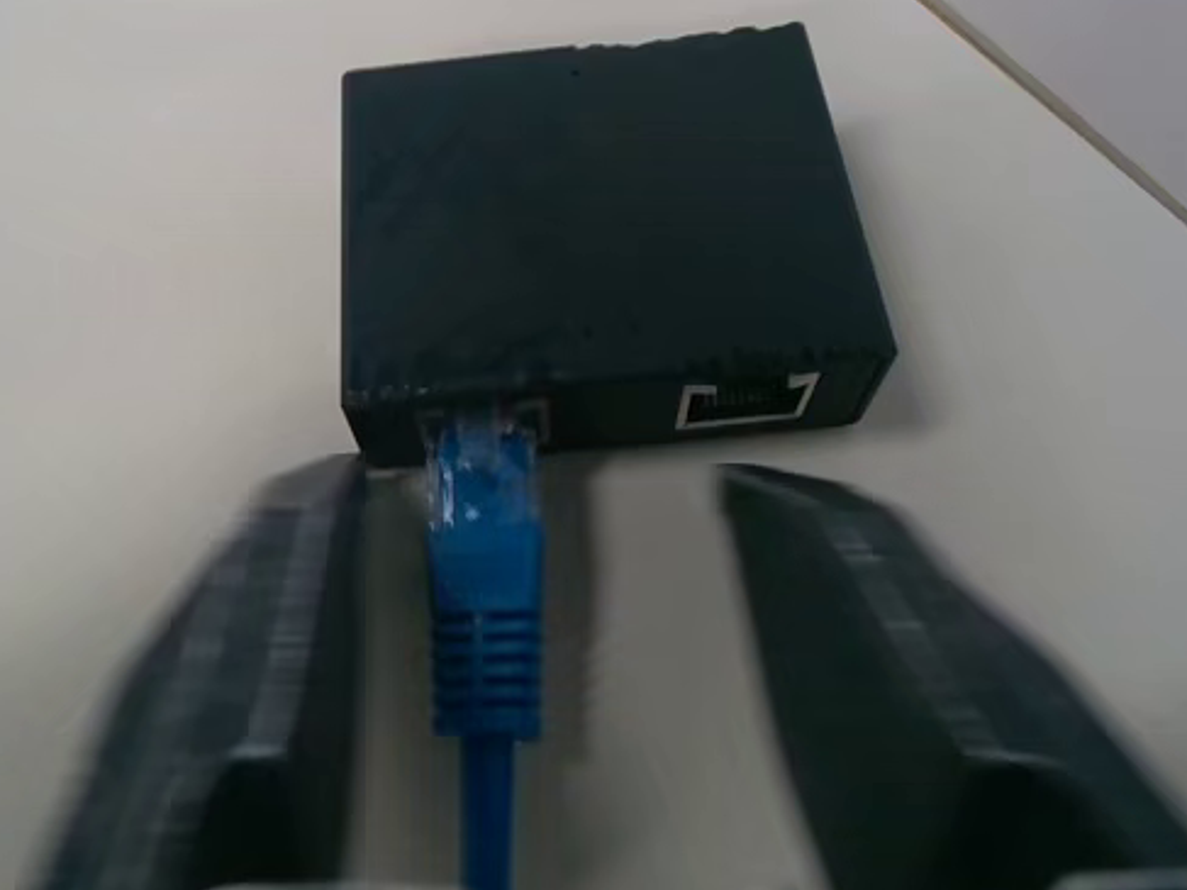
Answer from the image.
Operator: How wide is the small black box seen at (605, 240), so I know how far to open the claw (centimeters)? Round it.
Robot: Side to side, the width of the small black box seen at (605, 240) is about 5cm.
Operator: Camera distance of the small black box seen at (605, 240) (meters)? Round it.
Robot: The small black box seen at (605, 240) sits 0.10m from the camera.
